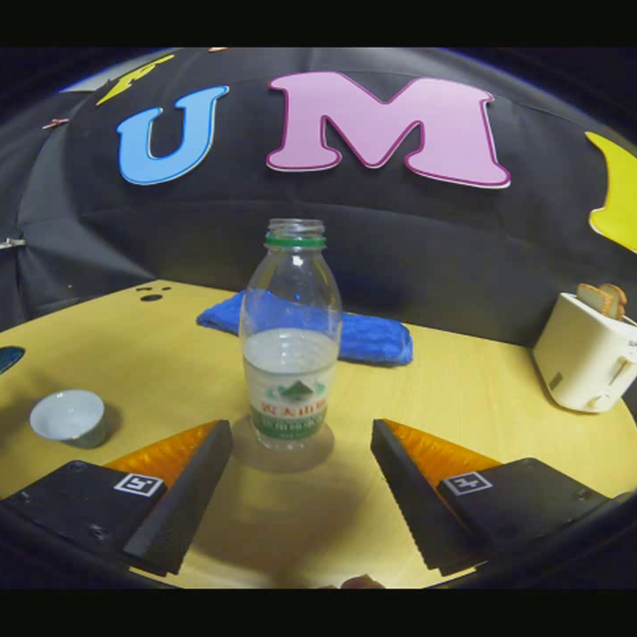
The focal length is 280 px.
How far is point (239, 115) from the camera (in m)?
0.35
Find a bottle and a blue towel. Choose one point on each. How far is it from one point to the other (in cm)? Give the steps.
Bottle: pixel (294, 303), depth ≈ 14.9 cm
Blue towel: pixel (376, 343), depth ≈ 39.0 cm
Gap across the image ≈ 11.8 cm
Depth gap = 39.0 − 14.9 = 24.1 cm
Straight-line distance = √(gap across the image² + depth gap²) = √(11.8² + 24.1²) = 26.8 cm
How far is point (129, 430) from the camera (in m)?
0.23
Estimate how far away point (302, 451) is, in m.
0.23
